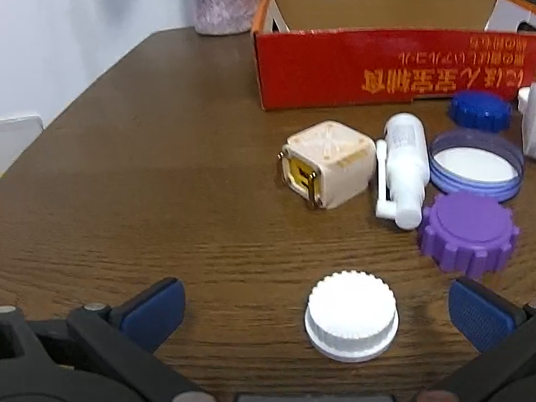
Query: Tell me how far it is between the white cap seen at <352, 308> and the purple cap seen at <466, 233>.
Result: 7.4 centimetres.
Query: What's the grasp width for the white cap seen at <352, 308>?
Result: 3.9 centimetres.
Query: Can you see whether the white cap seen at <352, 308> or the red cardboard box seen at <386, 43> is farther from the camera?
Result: The red cardboard box.
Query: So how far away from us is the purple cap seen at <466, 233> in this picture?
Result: 20.1 centimetres.
